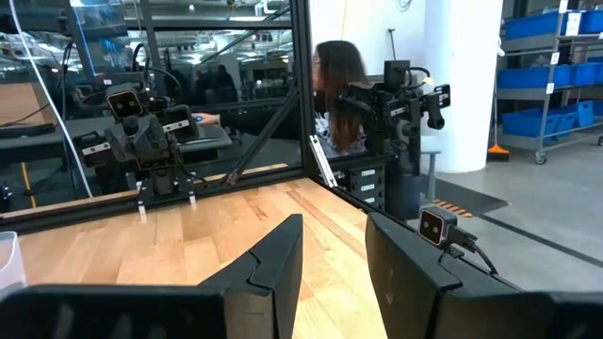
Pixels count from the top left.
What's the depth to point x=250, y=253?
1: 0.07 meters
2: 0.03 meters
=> 1: 0.07 meters
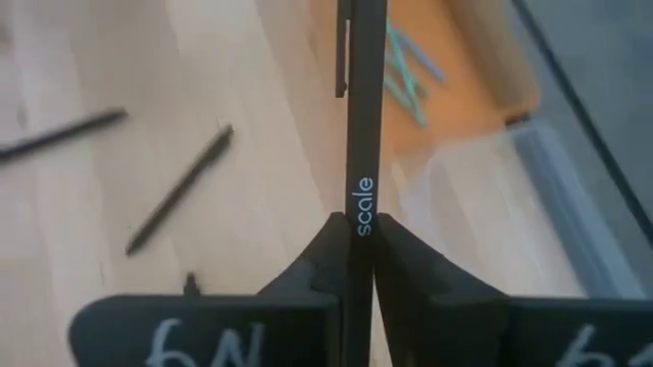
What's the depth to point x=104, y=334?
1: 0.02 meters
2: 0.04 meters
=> 2: 0.04 meters
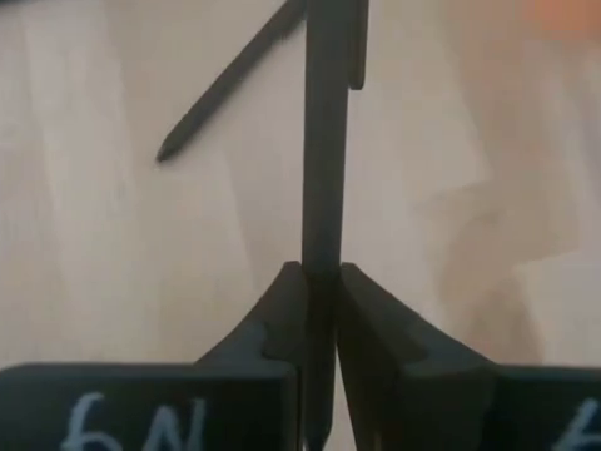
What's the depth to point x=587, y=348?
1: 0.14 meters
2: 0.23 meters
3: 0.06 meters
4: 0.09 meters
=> 2: 0.23 meters
